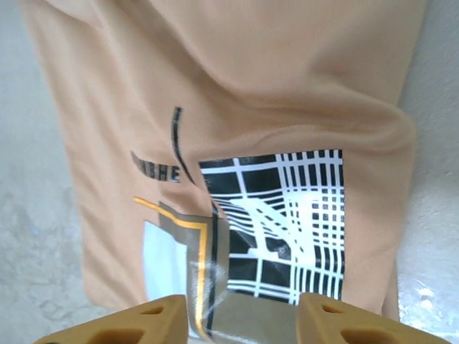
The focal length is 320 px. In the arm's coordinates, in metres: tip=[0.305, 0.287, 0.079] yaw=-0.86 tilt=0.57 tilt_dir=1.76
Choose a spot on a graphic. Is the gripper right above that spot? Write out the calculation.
Graphic: pixel (281, 201)
Where the gripper would land: (304, 249)
Error right in the image ≈ -0.008 m
Error up in the image ≈ 0.023 m
Image right, in the arm's axes = (cos(yaw), sin(yaw)) = (cos(-0.86), sin(-0.86)) = (0.652, -0.758)
Image up, in the arm's axes = (-sin(yaw), cos(yaw)) = (0.758, 0.652)
Move = error right × image right + error up × image up = -0.008 × (0.652, -0.758) + 0.023 × (0.758, 0.652) = (0.012, 0.021) m
Goal = tip + move = (0.305, 0.287) + (0.012, 0.021) = (0.317, 0.308) m
Distance to move = √(0.012² + 0.021²) = 0.024 m
Lined up (within 0.02 m)? 0.024 ≥ 0.02, so no
